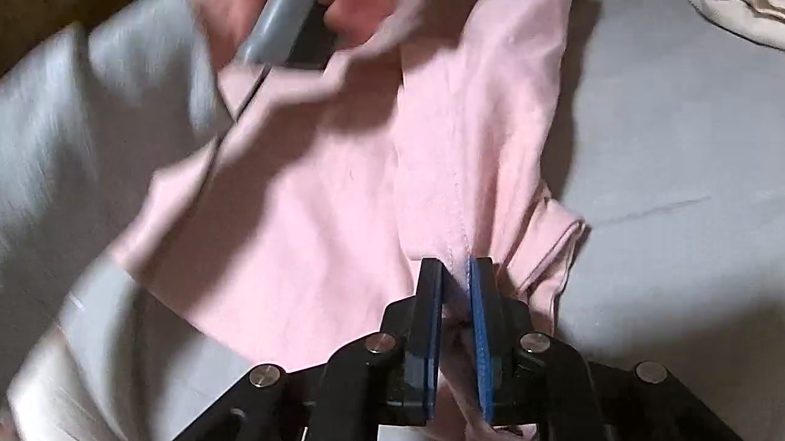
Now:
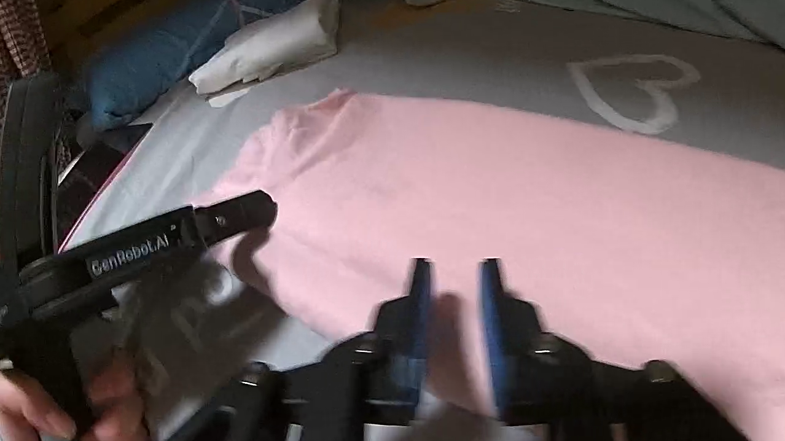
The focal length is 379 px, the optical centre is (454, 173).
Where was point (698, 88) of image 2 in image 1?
out of view
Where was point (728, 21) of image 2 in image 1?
out of view
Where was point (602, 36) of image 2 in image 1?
out of view
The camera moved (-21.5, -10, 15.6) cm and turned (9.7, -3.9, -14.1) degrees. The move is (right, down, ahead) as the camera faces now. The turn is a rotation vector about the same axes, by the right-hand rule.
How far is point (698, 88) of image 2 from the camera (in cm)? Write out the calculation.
Match in image 1: out of view, so can't triangulate
Depth by eye ≈ 25.9 cm
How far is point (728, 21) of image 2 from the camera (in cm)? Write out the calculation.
Match in image 1: out of view, so can't triangulate
Depth by eye ≈ 31.3 cm
